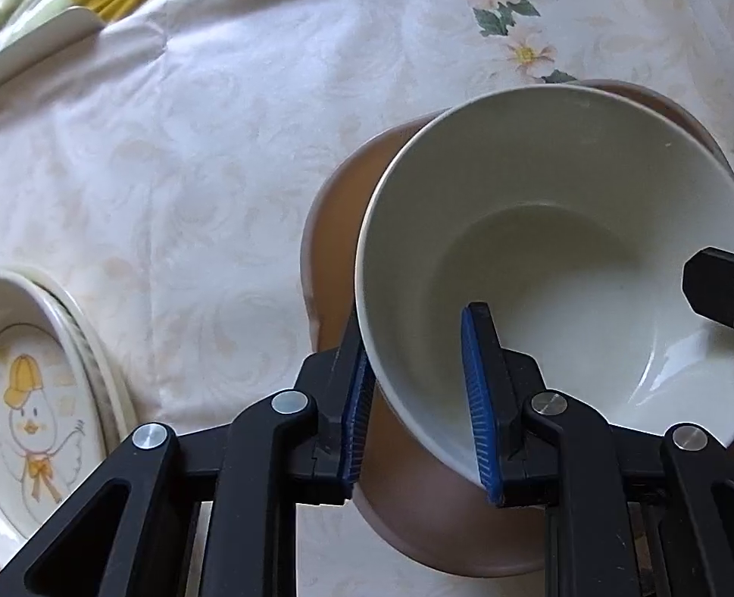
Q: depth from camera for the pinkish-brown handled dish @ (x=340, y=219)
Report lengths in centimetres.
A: It's roughly 13.8 cm from the lens.
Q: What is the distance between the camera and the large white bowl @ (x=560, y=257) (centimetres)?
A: Roughly 13.4 cm from the viewpoint.
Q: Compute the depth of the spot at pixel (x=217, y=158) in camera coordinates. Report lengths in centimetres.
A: About 22.2 cm.
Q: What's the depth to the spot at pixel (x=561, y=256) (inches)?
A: It's roughly 5.3 in from the lens.
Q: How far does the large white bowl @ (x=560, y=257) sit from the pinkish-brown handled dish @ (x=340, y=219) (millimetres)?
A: Around 68 mm.
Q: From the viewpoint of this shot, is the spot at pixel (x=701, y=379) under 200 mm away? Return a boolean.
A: True
